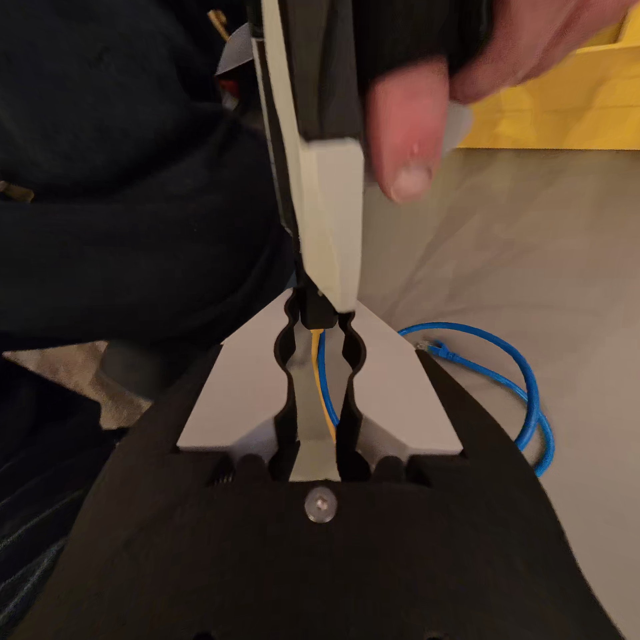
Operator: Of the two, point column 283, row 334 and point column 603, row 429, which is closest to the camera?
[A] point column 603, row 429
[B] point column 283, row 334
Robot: [B] point column 283, row 334
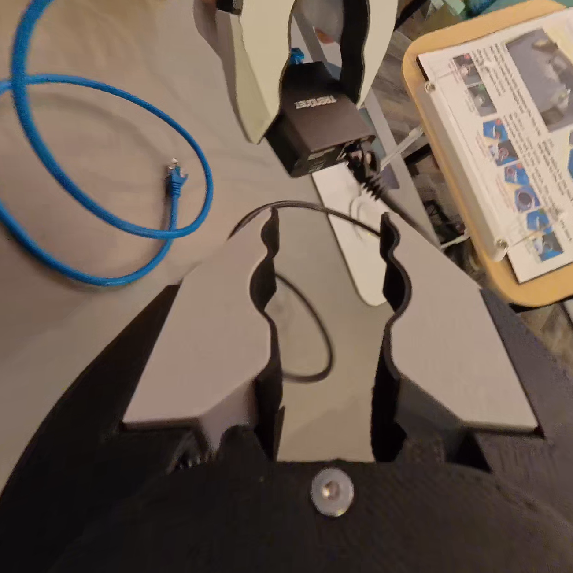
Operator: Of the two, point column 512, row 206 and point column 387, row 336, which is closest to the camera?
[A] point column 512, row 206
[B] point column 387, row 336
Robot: [B] point column 387, row 336
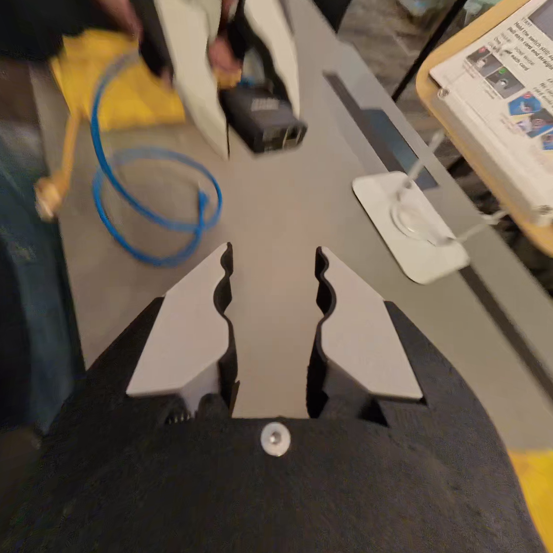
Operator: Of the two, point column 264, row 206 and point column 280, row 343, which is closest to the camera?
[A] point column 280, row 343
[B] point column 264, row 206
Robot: [A] point column 280, row 343
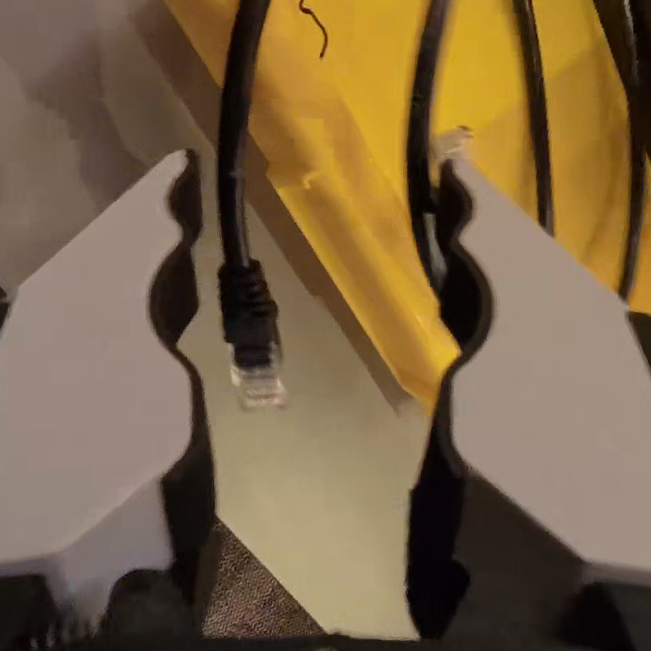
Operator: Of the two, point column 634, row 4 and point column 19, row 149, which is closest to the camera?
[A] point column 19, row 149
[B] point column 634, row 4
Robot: [A] point column 19, row 149
